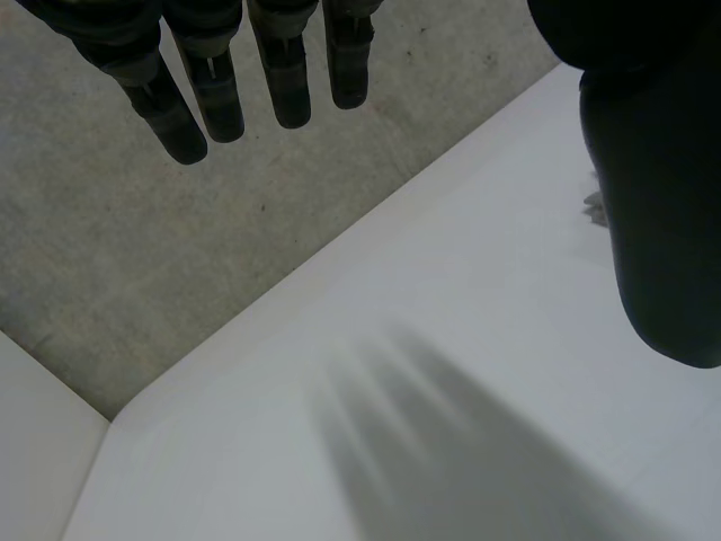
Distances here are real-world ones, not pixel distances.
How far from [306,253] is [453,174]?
241 millimetres

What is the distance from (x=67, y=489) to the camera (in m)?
0.474

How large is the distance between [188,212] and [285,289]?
16.9 cm

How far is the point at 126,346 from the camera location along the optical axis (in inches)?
24.30

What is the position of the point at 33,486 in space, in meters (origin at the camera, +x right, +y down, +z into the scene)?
(-0.332, 0.214, 0.443)

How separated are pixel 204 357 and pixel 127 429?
12.3cm

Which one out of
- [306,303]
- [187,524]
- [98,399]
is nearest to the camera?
[187,524]

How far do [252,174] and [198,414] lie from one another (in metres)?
0.331

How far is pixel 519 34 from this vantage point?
0.696 m

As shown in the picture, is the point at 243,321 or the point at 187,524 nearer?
the point at 187,524

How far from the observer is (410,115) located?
26.37 inches

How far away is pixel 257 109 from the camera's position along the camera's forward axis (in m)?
0.602

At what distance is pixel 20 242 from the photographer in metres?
0.551

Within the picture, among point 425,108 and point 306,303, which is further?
point 425,108

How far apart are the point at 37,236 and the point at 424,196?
49.5 centimetres

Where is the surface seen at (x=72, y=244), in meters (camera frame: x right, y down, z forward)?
(-0.375, -0.039, 0.569)

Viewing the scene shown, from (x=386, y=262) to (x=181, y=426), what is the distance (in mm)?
270

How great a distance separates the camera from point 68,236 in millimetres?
566

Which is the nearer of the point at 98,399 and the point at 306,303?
the point at 306,303

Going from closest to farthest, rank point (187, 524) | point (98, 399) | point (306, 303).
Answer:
point (187, 524) → point (306, 303) → point (98, 399)

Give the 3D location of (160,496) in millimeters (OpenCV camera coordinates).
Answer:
(-167, 185, 364)

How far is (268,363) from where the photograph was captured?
0.443 m

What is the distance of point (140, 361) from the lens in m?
0.627
